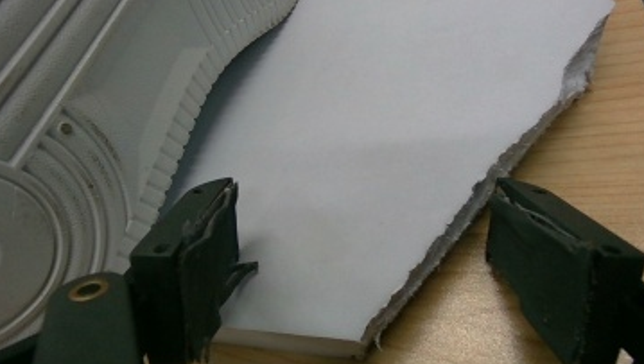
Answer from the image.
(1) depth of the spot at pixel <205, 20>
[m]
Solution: It's about 0.131 m away.
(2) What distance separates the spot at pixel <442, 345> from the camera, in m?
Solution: Close to 0.097 m.
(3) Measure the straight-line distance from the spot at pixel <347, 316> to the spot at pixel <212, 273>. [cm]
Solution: It's about 3.2 cm.
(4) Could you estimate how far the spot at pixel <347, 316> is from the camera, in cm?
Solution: The camera is 8.9 cm from the spot at pixel <347, 316>.
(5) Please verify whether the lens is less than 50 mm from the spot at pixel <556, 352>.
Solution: no
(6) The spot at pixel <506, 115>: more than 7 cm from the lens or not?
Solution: yes
